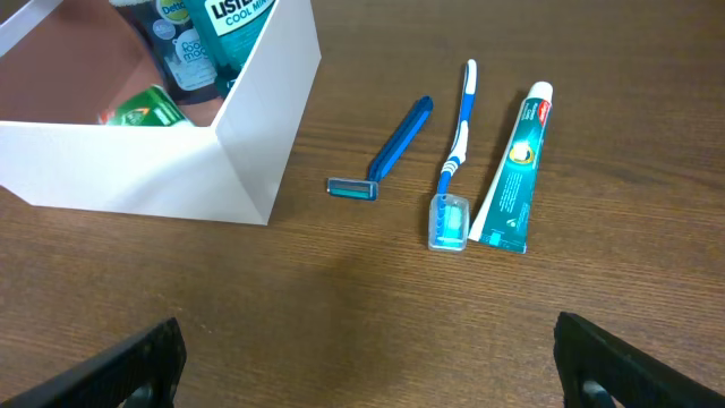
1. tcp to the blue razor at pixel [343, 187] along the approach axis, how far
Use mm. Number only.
170
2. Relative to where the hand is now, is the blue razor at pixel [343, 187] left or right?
left
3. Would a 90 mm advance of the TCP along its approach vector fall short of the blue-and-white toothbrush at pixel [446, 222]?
Yes
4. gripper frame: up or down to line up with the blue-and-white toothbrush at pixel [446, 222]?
down
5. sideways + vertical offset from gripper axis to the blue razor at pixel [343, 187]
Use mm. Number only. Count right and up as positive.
(-12, -28)
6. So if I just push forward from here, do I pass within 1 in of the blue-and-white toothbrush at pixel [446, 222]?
No
